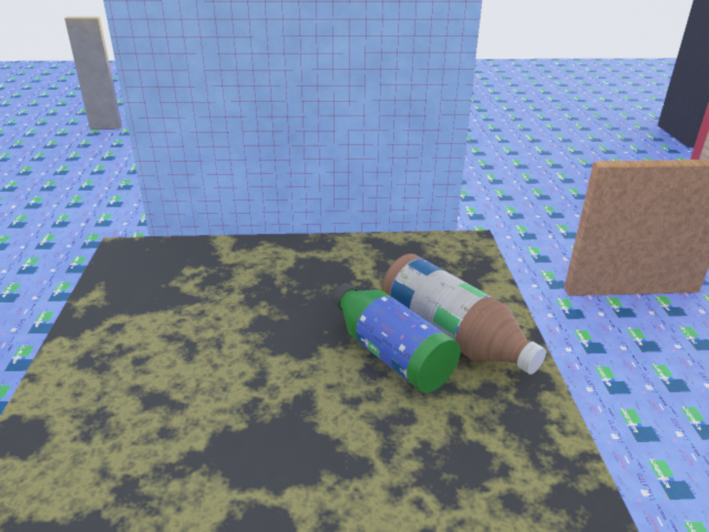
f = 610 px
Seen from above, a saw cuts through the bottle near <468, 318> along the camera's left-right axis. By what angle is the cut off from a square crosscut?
41°

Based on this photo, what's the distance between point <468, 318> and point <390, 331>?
83 millimeters

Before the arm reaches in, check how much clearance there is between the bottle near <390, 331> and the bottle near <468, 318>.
9 millimeters

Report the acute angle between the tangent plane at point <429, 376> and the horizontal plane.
90°

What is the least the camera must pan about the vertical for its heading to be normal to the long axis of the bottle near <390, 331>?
51°

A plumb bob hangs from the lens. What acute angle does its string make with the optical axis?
57°

